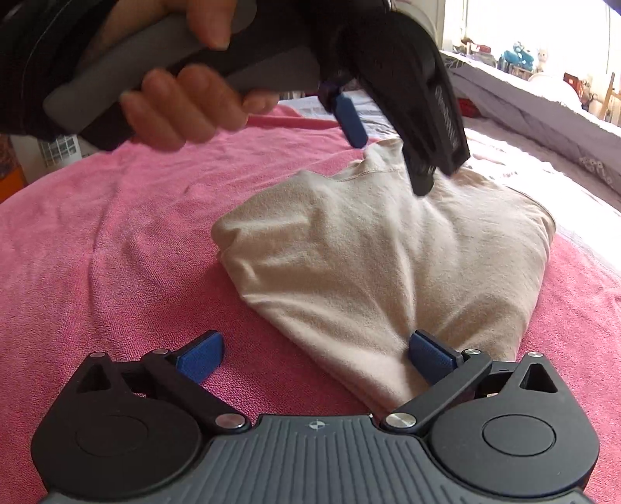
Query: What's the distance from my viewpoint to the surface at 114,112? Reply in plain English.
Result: Maybe 0.088 m.
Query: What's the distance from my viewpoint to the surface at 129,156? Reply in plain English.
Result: Maybe 0.349 m.
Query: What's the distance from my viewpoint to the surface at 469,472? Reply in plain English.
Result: Maybe 0.038 m.
